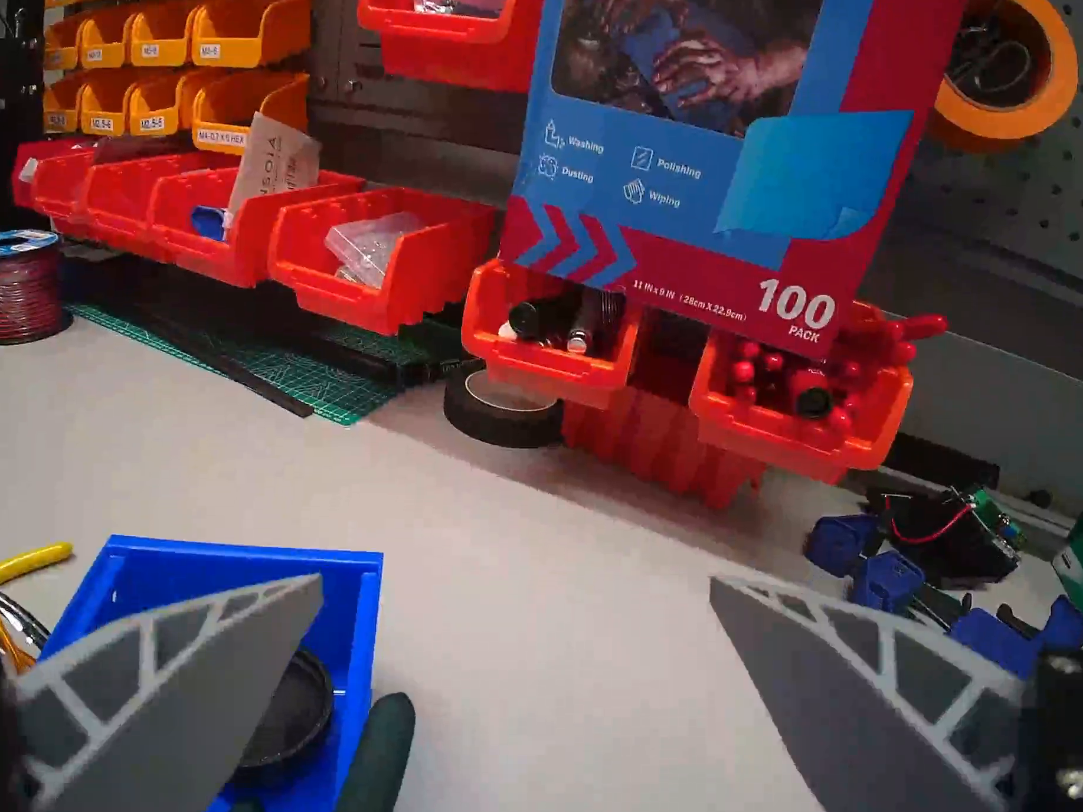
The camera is 9.2 in above the table.
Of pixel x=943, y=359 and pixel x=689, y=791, pixel x=689, y=791 is lower.
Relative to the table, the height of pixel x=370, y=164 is 6.6 in.
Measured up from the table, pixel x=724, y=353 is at 5.4 in.
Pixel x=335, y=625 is 1.7 in above the table.
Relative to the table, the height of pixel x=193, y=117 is 7.7 in.
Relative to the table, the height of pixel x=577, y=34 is 10.7 in.
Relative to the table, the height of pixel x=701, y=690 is 0.0 in.
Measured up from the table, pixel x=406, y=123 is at 8.2 in.
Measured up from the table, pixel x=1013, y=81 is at 12.8 in.
